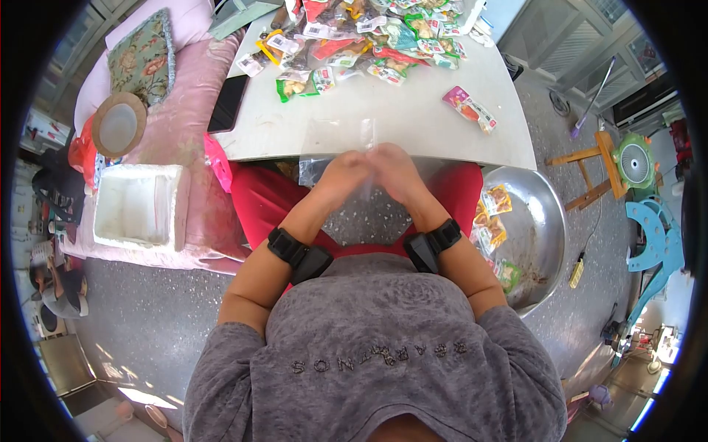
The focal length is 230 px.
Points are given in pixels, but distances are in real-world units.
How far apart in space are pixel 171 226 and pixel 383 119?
53.5cm

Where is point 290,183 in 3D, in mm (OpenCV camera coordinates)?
(-162, -97, 546)

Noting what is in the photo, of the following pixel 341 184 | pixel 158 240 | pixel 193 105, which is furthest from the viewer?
pixel 193 105

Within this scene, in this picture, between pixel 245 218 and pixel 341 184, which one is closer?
pixel 341 184

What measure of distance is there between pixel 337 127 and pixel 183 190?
39.8 cm

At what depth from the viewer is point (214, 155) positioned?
1.370 feet

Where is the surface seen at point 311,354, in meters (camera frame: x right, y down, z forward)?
(-0.040, 0.120, 0.176)

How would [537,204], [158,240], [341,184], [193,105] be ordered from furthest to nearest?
[537,204] → [193,105] → [158,240] → [341,184]

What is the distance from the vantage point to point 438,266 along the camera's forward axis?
1.078 feet

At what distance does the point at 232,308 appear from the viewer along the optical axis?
0.259 metres

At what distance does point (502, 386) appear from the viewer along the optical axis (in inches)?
4.81

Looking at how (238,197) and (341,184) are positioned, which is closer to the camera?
(341,184)

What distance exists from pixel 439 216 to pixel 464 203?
15.8 centimetres

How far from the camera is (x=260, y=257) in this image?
0.295 m

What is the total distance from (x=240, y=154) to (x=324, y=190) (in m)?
0.241

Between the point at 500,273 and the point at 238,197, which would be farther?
the point at 500,273

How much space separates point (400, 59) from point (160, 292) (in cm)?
142.9

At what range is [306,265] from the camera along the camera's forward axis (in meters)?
0.305

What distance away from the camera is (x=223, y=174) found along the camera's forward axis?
1.377 feet

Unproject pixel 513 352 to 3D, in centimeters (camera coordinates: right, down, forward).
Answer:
(15.7, 13.0, 15.4)

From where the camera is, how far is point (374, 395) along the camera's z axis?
0.474 ft

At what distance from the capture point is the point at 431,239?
1.083 ft

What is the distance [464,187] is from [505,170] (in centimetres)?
63.0
